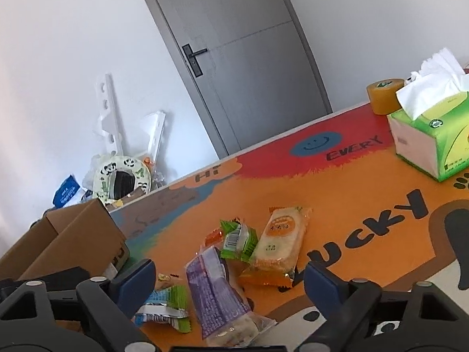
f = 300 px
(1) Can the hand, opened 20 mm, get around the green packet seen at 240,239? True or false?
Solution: false
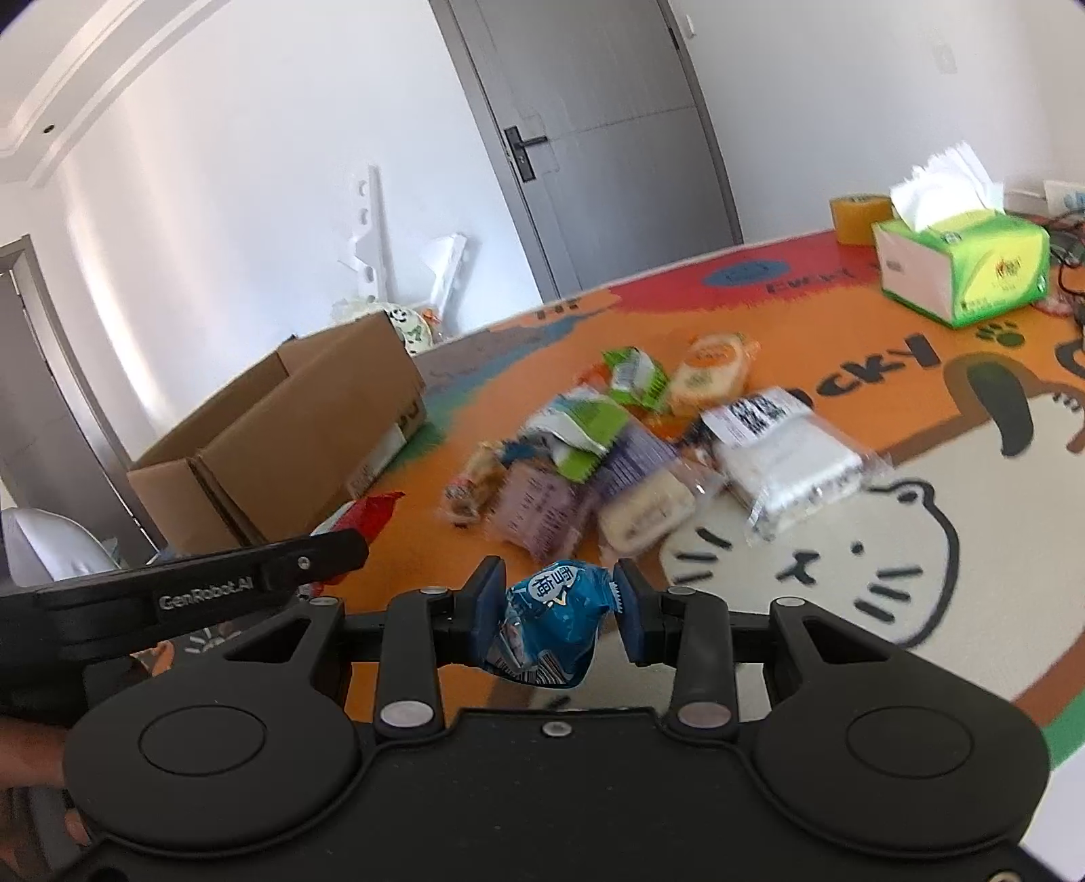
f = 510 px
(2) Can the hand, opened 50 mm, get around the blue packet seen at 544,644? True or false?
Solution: true
